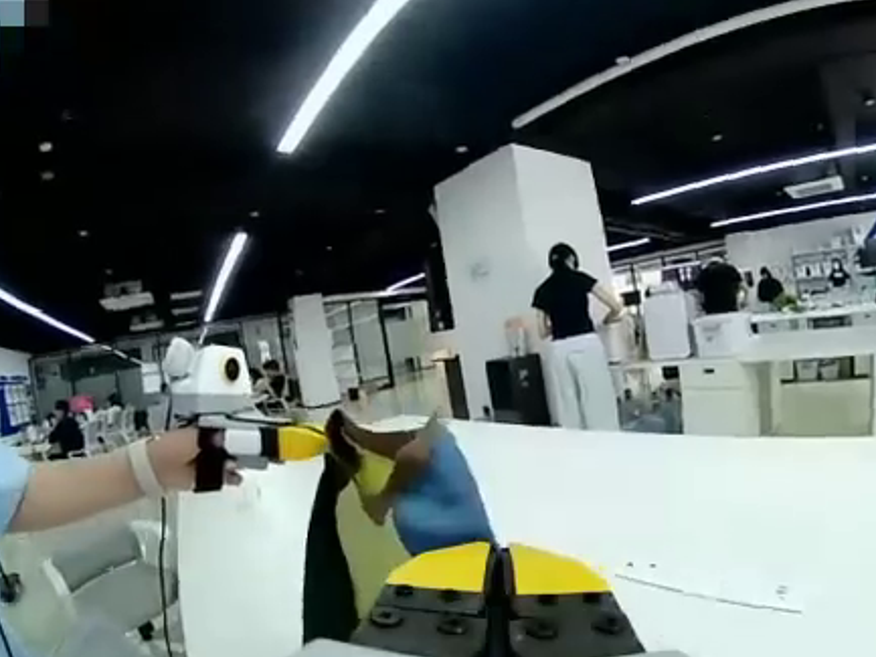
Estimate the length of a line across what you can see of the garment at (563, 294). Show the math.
Actual size: about 43.5 cm
Opposite edges: (562, 338), (565, 268)
Size in the image = sqrt((565 - 562)^2 + (338 - 268)^2) = 70 px
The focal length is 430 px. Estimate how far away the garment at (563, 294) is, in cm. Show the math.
Distance = focal length * actual size / size in the image = 430 * 43.5 / 70 = 267.2 cm
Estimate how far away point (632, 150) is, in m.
3.65
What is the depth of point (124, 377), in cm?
451.7
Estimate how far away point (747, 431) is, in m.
2.10
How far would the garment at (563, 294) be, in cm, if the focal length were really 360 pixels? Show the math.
Distance = focal length * actual size / size in the image = 360 * 43.5 / 70 = 223.7 cm
